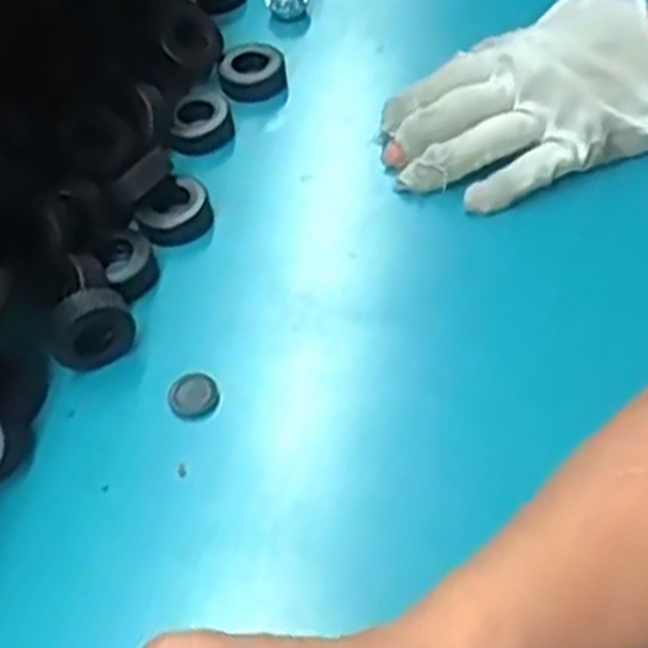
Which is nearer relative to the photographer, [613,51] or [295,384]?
[295,384]

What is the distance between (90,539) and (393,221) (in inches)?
8.47

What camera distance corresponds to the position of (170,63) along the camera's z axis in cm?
61.7

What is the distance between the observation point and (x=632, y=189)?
52.6 centimetres

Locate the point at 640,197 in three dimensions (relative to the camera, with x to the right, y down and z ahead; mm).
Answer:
(159, -64, 527)

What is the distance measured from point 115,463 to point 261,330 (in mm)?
95

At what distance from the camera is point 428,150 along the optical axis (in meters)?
0.536

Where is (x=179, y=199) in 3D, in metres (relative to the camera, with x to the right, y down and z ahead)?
(-0.076, -0.065, 0.546)

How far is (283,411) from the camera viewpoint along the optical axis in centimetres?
45.9

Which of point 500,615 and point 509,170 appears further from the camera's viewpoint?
point 509,170

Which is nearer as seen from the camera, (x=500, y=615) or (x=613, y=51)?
(x=500, y=615)

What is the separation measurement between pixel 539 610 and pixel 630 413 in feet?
0.283

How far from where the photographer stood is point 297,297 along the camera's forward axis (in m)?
0.515

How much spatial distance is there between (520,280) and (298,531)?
0.171 metres

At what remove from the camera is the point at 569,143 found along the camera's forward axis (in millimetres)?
524

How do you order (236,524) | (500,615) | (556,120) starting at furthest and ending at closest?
(556,120), (236,524), (500,615)

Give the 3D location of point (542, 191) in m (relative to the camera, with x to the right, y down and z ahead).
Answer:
(0.109, -0.066, 0.522)

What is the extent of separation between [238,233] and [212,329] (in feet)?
0.242

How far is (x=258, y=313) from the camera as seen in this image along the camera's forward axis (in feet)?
1.670

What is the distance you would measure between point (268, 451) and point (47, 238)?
15.7 centimetres

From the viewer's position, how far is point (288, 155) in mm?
592

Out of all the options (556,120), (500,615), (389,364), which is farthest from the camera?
(556,120)

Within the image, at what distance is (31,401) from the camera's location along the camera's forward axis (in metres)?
0.481
